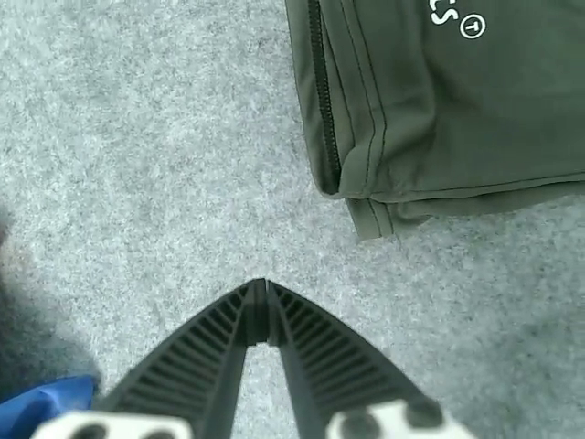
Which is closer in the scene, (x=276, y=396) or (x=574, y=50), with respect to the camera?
(x=574, y=50)

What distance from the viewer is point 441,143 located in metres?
0.224

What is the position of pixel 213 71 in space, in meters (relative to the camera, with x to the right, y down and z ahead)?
(-0.045, -0.086, 0.238)

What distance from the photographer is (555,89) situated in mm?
218

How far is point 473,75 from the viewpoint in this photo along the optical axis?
22.1 cm

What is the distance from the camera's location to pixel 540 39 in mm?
216

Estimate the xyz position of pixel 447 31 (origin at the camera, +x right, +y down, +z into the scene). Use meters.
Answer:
(0.083, -0.100, 0.220)

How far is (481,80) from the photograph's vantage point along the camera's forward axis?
0.220 m

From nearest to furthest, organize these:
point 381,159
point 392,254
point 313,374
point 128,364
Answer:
1. point 313,374
2. point 381,159
3. point 392,254
4. point 128,364

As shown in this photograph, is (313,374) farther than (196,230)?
No

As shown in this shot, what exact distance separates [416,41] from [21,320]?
0.300m

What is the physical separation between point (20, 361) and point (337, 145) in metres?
0.256

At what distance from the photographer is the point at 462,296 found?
0.787 ft

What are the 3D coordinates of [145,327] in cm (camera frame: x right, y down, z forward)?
(-9.3, 6.9, 26.5)

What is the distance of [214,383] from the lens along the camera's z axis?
3.47 inches

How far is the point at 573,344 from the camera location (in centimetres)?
23.6

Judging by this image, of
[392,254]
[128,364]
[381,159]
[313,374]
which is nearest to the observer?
[313,374]

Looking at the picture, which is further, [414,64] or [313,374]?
[414,64]

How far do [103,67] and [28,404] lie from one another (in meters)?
0.202

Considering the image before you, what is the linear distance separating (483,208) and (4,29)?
0.302 metres

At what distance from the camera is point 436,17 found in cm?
22.0

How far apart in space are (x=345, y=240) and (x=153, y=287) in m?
0.124

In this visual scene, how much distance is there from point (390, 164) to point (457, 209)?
0.047 m
